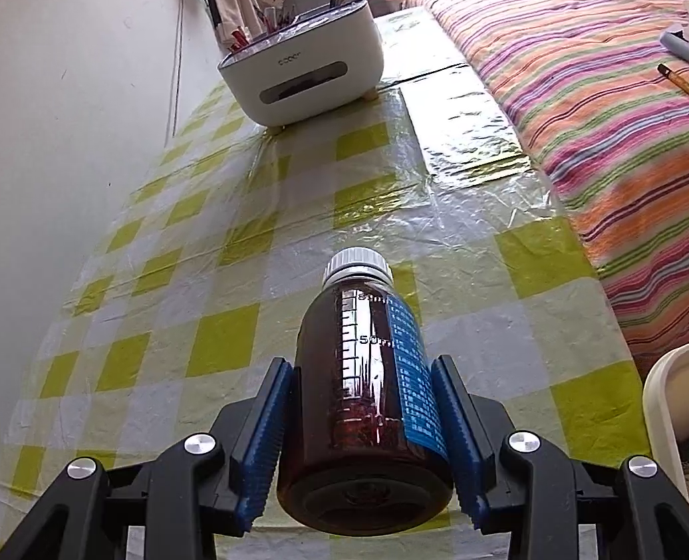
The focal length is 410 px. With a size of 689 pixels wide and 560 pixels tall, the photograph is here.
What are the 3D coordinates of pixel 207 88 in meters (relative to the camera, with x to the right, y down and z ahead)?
(-0.502, -0.687, 1.308)

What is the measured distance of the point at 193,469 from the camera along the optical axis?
0.233ft

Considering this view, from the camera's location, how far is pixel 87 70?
757mm

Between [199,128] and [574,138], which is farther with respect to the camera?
[199,128]

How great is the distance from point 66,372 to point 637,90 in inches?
25.00

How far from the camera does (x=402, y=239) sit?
0.934ft

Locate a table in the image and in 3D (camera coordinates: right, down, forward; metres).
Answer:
[203, 343], at (-0.106, 0.048, 0.292)

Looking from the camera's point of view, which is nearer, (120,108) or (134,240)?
(134,240)

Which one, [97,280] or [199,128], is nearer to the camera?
[97,280]

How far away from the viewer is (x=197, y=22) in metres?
1.28

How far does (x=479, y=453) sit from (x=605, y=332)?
0.480 ft

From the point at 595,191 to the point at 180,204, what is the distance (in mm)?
461

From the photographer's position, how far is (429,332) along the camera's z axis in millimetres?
224

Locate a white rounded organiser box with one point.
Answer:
(306, 67)

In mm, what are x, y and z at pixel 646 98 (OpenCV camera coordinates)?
(281, -168, 276)

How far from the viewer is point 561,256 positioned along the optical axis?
21.9 cm

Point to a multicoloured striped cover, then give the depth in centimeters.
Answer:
(662, 130), 24.3 centimeters

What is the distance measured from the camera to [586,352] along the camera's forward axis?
17.6 cm

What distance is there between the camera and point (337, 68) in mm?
437

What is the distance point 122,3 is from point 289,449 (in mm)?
1326
